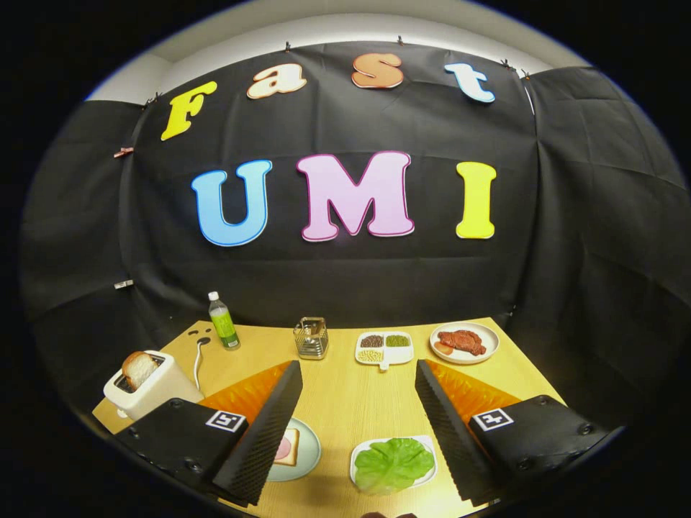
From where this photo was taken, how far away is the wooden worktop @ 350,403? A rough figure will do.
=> 41 centimeters
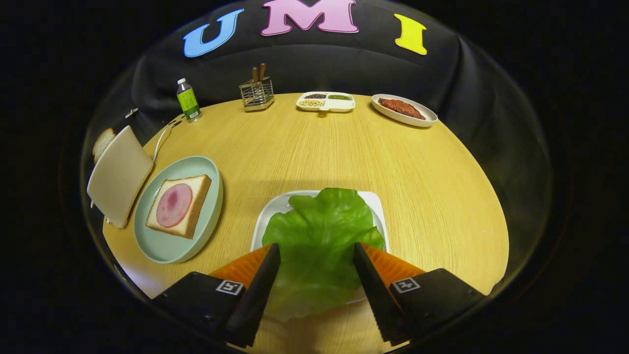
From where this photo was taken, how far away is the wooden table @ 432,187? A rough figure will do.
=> 21 centimeters
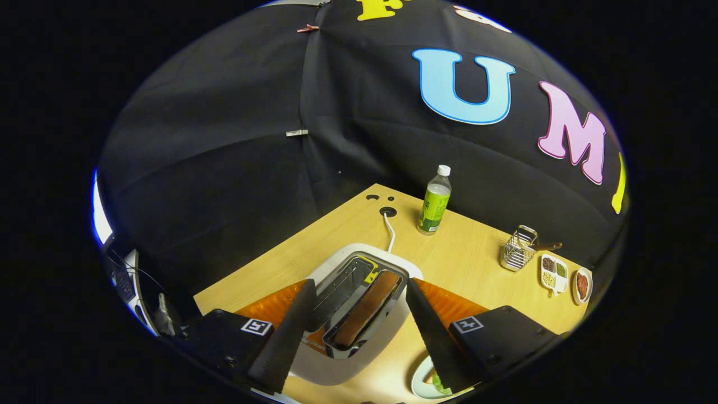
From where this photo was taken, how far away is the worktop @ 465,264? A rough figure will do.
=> 40 centimeters
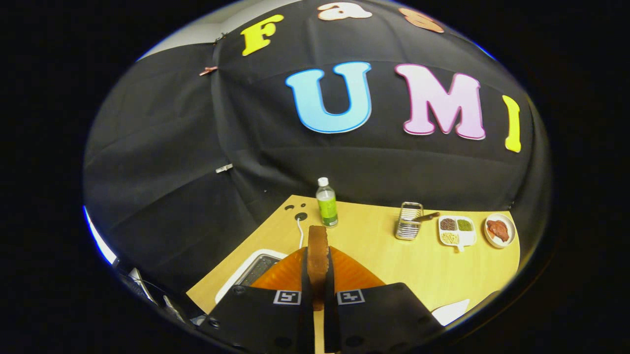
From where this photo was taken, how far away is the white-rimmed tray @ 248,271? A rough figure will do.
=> 26 centimeters
